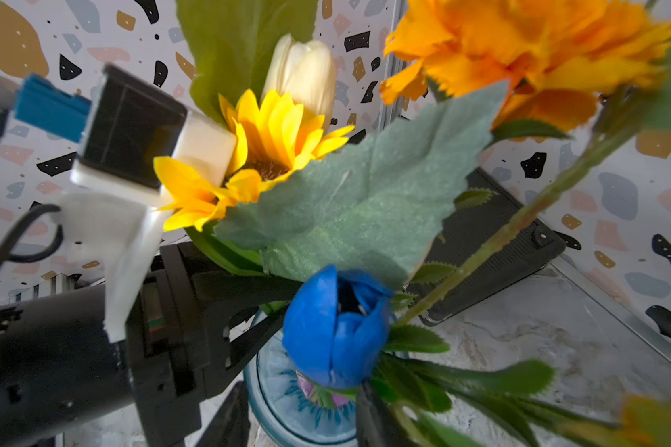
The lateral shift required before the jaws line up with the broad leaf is 1.8 cm right.
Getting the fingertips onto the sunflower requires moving 1.1 cm left, 7.4 cm up and 5.0 cm forward.
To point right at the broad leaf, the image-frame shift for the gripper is up.
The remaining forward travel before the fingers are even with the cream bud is 6.4 cm.
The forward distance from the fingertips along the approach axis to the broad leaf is 2.1 cm.
